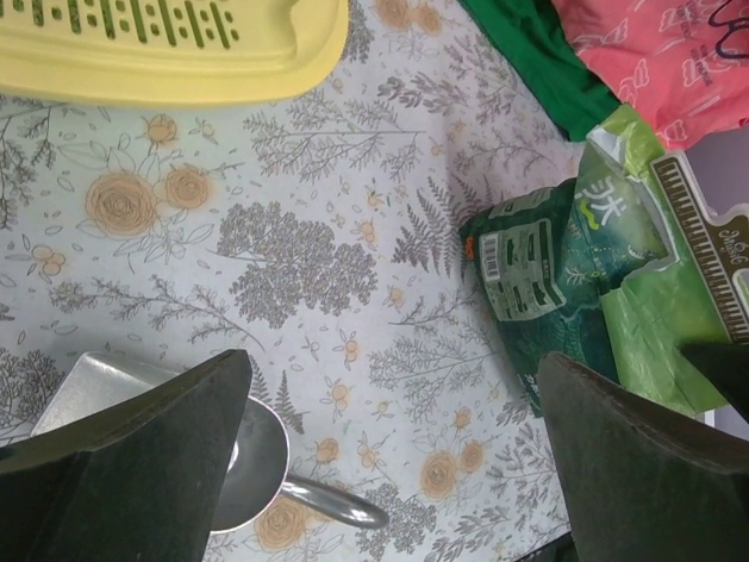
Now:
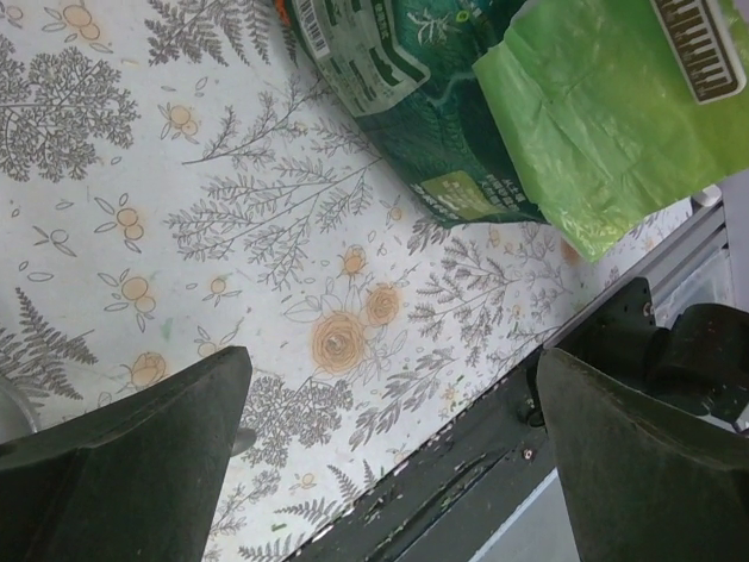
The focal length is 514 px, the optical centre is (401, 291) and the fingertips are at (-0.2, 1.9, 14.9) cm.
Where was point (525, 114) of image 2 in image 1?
[627, 330]
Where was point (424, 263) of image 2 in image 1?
[504, 435]
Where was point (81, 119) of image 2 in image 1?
[349, 282]
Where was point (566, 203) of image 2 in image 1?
[645, 390]
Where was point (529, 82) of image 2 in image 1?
[631, 313]
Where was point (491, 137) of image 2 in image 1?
[595, 346]
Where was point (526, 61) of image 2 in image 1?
[631, 301]
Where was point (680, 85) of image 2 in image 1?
[721, 332]
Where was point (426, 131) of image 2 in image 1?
[554, 337]
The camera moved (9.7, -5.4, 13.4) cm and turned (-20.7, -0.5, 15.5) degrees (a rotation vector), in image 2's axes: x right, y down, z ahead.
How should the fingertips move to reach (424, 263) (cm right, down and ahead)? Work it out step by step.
Match in image 1: (504, 435)
Lens distortion: small
With the camera's turn undone = (504, 435) rotated by (20.7, 0.5, -15.5) degrees = (515, 215)
Shift in x = 515 - 424 = 91 px
Pixels from centre = 515 - 401 = 114 px
Depth = (focal length * move right - pixels from centre * move ahead) / shift = (514 * 9.7 - 114 * 13.4) / 91 = (4985.8 - 1527.6) / 91 = 3458.2 / 91 = 38.0 cm
Right of the camera = (x - centre x) * depth / focal length = (424 - 401) * 38.0 / 514 = 1.7 cm
Down from the camera = (y - centre y) * depth / focal length = (263 - 291) * 38.0 / 514 = -2.1 cm
From the fingertips = (right, down, depth) - fingertips = (1.7, -2.1, 38.0) - (-0.2, 1.9, 14.9) = (1.9, -4.0, 23.1) cm
Between the fingers? no
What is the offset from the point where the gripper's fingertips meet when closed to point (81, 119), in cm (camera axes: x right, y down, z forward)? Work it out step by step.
Match in image 1: (349, 282)
Lens distortion: small
With the camera's turn undone = (349, 282) rotated by (20.7, 0.5, -15.5) degrees = (323, 104)
Shift in x = 323 - 81 = 242 px
Pixels from centre = 323 - 401 = -78 px
Depth = (focal length * move right - pixels from centre * move ahead) / shift = (514 * 9.7 - (-78) * 13.4) / 242 = (4985.8 - (-1045.2)) / 242 = 6031 / 242 = 24.9 cm
Right of the camera ~ -15.7 cm
Down from the camera ~ -8.5 cm
From the fingertips = (right, down, depth) - fingertips = (-15.7, -8.5, 24.9) - (-0.2, 1.9, 14.9) = (-15.5, -10.4, 10.0) cm
Between the fingers? no
